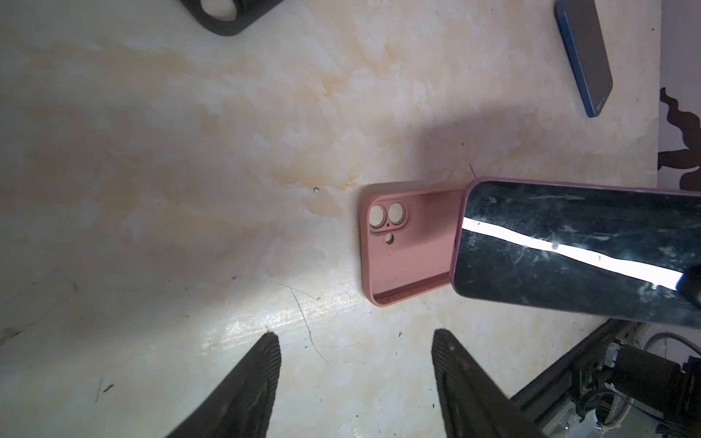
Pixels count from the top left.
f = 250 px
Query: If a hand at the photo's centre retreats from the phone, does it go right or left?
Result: left
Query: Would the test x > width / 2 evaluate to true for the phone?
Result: yes
